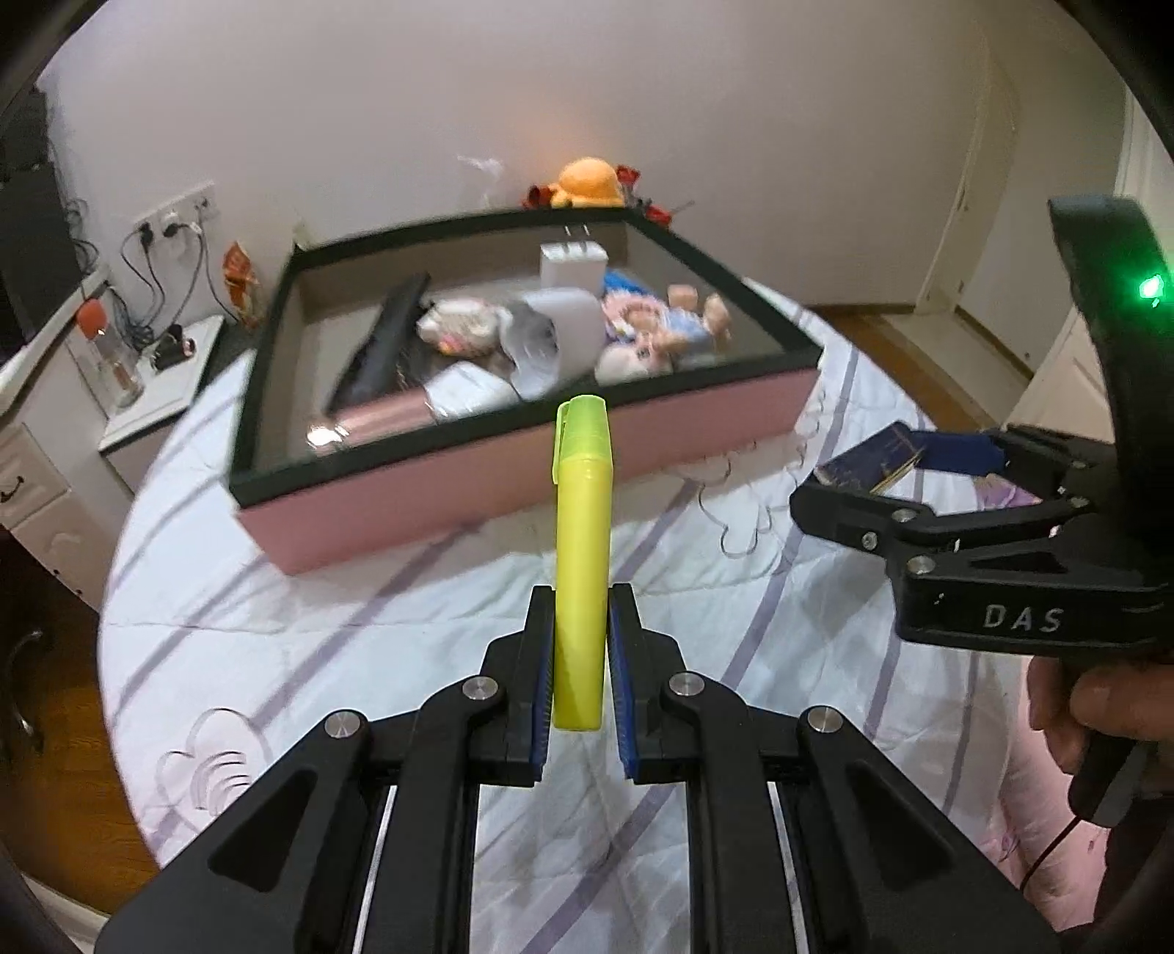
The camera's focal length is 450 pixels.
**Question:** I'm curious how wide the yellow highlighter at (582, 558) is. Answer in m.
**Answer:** Roughly 0.014 meters.

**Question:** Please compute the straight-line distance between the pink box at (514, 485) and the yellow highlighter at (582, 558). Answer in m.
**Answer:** Roughly 0.079 meters.

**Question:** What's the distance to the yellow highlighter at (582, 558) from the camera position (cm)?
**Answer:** Roughly 11.0 centimeters.

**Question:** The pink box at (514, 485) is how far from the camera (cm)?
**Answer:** Roughly 18.3 centimeters.

